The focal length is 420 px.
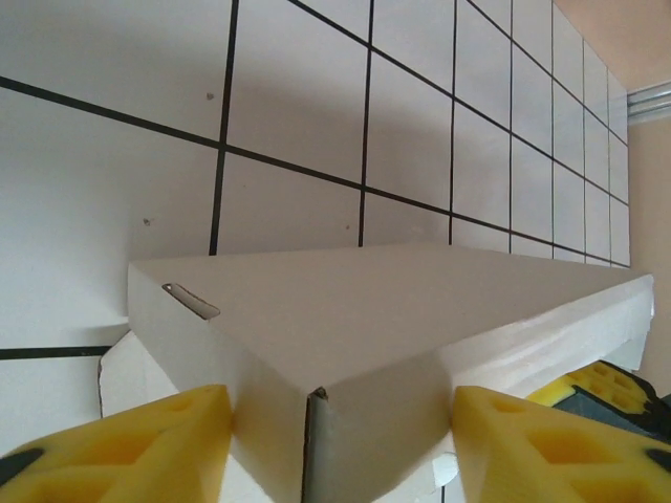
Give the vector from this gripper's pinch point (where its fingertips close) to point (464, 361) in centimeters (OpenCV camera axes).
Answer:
(2.9, -0.9, 0.3)

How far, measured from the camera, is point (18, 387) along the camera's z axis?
15.3cm

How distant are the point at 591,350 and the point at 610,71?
66.3 cm

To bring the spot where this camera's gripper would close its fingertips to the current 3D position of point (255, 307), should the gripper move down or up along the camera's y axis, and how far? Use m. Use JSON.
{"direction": "up", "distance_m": 0.019}

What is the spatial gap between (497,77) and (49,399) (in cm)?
42.6

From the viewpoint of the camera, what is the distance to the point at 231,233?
211 millimetres

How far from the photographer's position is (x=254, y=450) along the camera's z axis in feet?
0.278

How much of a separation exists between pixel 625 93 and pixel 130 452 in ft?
2.791

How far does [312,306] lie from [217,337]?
0.099 feet

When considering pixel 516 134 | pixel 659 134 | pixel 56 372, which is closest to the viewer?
pixel 56 372

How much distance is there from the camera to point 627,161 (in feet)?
2.307

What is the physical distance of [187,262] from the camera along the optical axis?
179 millimetres

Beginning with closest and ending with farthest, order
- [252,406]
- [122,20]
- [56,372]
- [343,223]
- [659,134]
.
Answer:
[252,406], [56,372], [122,20], [343,223], [659,134]

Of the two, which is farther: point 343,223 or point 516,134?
point 516,134

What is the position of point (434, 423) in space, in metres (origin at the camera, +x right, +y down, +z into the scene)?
(0.022, 0.037, 0.090)

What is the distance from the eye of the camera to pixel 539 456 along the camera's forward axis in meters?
0.062

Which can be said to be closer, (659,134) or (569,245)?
(569,245)

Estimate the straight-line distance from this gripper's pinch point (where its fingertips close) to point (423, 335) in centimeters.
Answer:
2.5

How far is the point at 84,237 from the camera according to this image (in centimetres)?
16.9

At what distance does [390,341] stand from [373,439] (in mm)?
22

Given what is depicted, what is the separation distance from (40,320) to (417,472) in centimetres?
15.0

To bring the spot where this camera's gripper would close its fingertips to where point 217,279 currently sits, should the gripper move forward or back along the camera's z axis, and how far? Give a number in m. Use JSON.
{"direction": "forward", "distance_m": 0.057}

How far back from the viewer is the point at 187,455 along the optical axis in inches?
2.71

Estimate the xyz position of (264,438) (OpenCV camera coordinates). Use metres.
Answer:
(-0.013, 0.036, 0.081)

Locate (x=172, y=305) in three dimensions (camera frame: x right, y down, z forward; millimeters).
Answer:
(-49, 16, 126)

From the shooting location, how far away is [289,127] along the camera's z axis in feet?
0.782

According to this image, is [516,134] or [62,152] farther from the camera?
[516,134]
